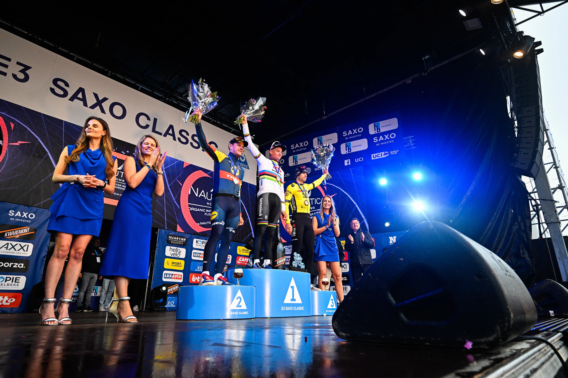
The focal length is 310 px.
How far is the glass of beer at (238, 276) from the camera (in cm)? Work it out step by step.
Edges: (238, 268), (238, 285)
Real span: about 17.8 cm
Span in the image = 285 - 268 = 17 px
Depth = focal length * real span / span in the image = 310 * 17.8 / 17 = 324.6 cm
